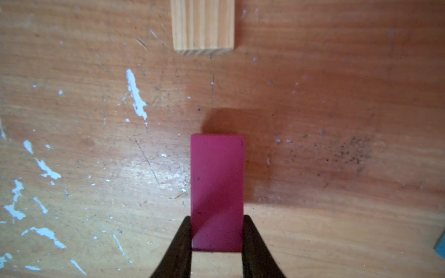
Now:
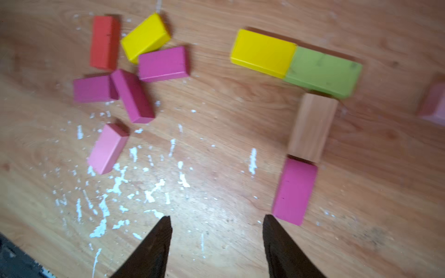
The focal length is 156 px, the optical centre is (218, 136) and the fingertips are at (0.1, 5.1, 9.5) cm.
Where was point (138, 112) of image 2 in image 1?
out of view
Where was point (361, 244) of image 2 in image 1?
[338, 168]
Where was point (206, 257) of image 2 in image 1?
[133, 261]
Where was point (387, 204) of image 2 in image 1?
[370, 88]
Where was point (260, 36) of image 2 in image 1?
out of view
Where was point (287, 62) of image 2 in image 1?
out of view
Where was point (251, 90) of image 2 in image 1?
out of view
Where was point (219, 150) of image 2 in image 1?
[74, 97]
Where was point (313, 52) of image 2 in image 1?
out of view
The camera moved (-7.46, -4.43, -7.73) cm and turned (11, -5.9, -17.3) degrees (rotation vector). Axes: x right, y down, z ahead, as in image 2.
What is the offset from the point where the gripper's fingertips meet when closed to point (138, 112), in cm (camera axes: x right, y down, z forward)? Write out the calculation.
In image 1: out of view, so can't triangulate
Estimated depth ≈ 18.3 cm
Right of the camera ≈ -9.4 cm
Down from the camera ≈ -2.6 cm
Offset = (right, down, depth) - fingertips = (-9.4, -2.6, 18.3) - (0.1, 5.1, 9.5) = (-9.5, -7.7, 8.8) cm
Would the fingertips close on that exact spot? no
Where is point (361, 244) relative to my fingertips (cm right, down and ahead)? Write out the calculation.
In image 1: (338, 168)
Lens distortion: small
Without the rotation = (338, 168) rotated by (-11, 5.9, 17.3) degrees = (355, 250)
Disparity in x = 355 - 361 = -6 px, too small to triangulate
Estimated depth ≈ 16.1 cm
Right of the camera ≈ 14.8 cm
Down from the camera ≈ 10.4 cm
Offset = (right, down, depth) - fingertips = (14.8, 10.4, 16.1) - (0.1, 5.1, 9.5) = (14.7, 5.3, 6.6) cm
Would the fingertips close on that exact spot? no
